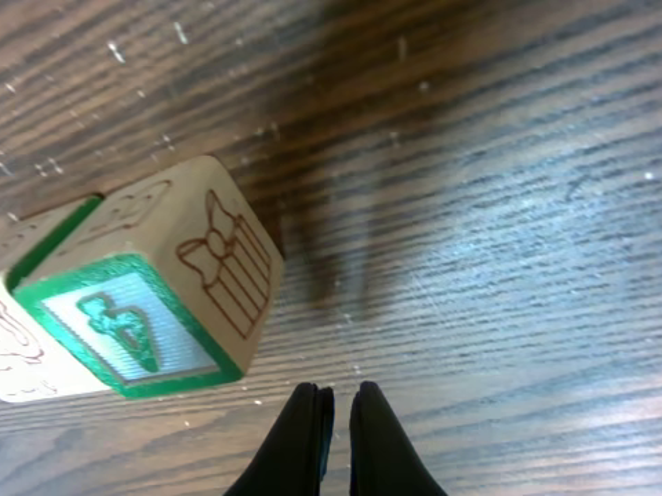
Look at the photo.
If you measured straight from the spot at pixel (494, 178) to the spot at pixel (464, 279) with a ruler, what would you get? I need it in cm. The spot at pixel (494, 178) and the spot at pixel (464, 279) sit about 2.4 centimeters from each other.
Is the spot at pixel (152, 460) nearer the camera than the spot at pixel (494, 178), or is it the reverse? The spot at pixel (152, 460) and the spot at pixel (494, 178) differ in depth, and the closer of them is the spot at pixel (494, 178).
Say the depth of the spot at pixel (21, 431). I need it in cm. As far as I can tell, the spot at pixel (21, 431) is 17.5 centimeters from the camera.
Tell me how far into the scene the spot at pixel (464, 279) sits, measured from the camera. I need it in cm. As far as I can tell, the spot at pixel (464, 279) is 9.3 centimeters from the camera.
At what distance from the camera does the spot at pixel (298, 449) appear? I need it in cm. The spot at pixel (298, 449) is at a depth of 6.9 centimeters.
